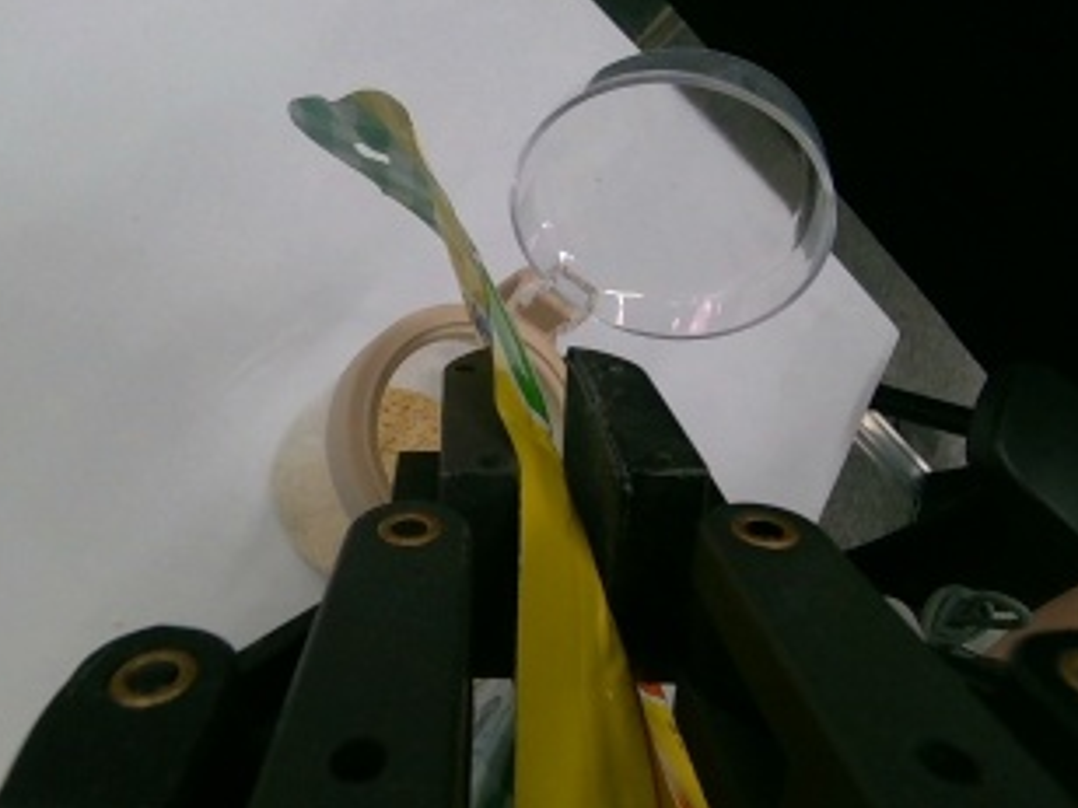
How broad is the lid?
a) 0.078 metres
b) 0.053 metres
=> a
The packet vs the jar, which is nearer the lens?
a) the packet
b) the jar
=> a
